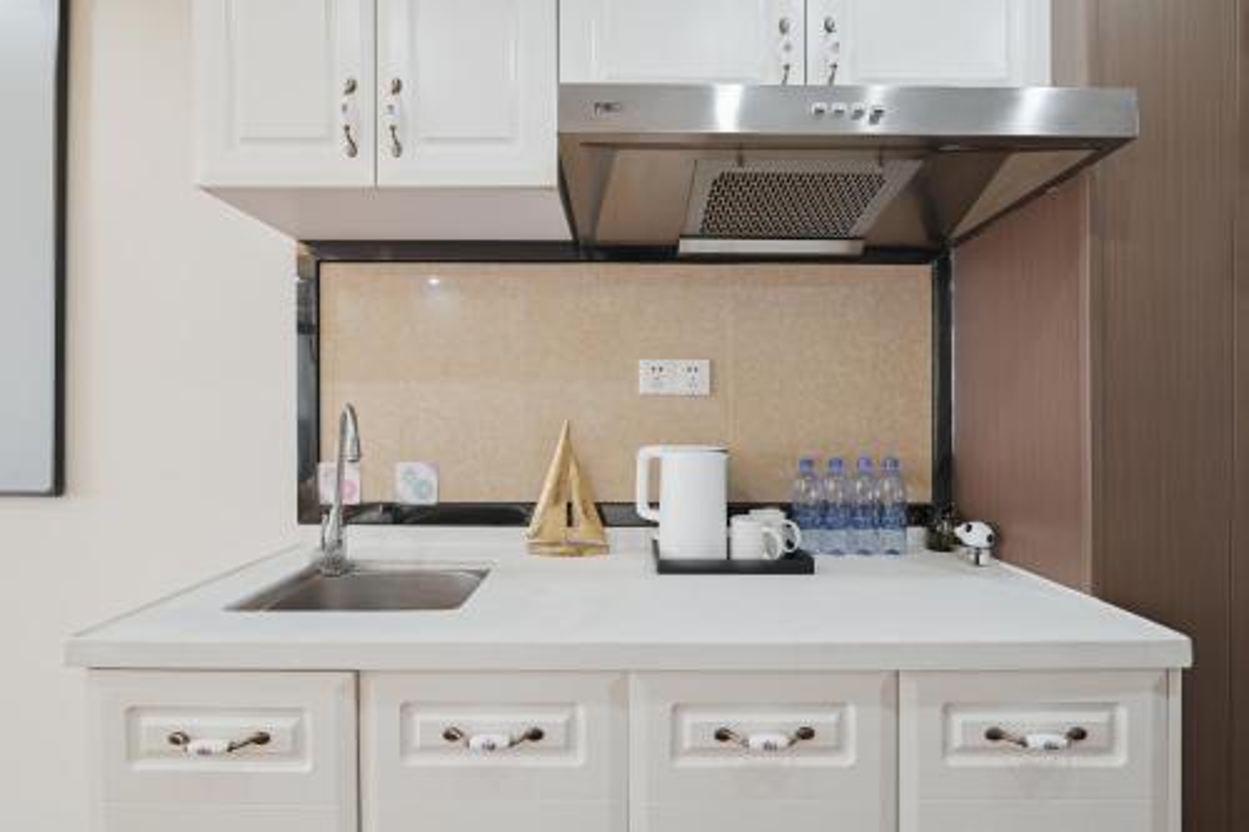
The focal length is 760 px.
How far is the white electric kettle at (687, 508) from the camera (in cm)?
153.4
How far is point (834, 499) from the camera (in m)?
1.706
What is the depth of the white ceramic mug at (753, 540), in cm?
152.2
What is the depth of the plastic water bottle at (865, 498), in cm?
170.5
